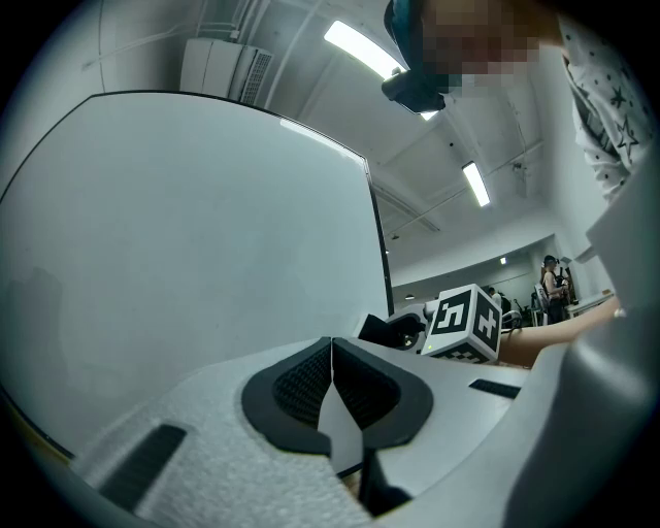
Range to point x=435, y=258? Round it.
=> 3.7 metres
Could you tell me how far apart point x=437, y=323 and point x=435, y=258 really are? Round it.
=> 4.4 metres
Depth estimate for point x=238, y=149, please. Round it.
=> 0.3 metres
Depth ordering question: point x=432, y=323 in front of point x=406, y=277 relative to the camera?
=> Yes
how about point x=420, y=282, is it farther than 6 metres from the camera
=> No
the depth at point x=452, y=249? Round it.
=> 3.4 metres
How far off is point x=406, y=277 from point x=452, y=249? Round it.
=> 1.4 metres
